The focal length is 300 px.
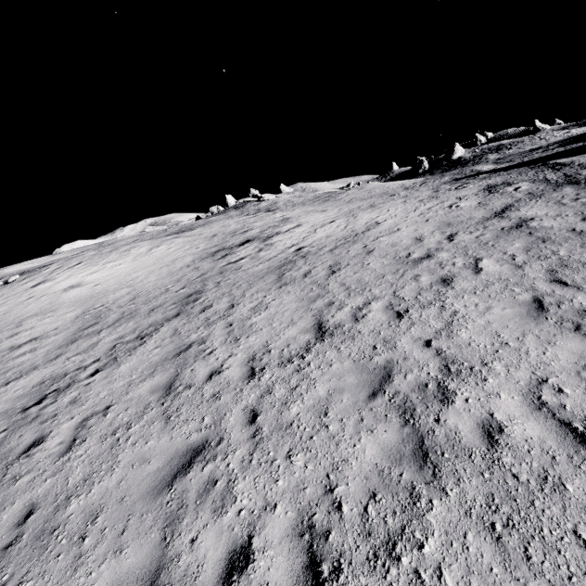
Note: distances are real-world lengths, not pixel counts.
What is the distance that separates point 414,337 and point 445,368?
45.2 inches

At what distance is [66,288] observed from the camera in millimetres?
15896

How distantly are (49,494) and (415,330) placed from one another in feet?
26.6

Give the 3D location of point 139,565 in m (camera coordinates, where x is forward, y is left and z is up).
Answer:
(4.04, 2.09, -3.71)

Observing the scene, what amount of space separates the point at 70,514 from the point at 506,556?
6.37 m

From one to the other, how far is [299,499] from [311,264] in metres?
9.62

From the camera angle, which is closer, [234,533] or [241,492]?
[234,533]

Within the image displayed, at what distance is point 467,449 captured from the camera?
14.5ft

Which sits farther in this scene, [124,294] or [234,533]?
[124,294]

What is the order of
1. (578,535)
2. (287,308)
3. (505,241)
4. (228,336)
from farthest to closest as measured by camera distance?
(505,241) > (287,308) > (228,336) > (578,535)

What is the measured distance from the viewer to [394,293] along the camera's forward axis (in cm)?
900

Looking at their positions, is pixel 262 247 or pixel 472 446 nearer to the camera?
pixel 472 446

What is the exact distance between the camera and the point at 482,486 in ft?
13.0

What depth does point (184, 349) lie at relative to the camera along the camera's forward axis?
29.1 ft

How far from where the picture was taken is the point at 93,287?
1561 centimetres

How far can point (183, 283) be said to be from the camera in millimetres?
14261

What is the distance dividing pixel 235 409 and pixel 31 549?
362 cm

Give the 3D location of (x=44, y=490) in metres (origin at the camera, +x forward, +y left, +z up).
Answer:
(5.51, 4.63, -3.68)

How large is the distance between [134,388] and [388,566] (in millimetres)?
6748

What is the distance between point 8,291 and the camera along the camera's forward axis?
56.1 feet

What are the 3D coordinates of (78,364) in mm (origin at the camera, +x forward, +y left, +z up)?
(9504, 6875, -2299)

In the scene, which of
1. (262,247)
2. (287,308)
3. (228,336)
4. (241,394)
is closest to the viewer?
(241,394)

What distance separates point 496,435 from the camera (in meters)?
4.52
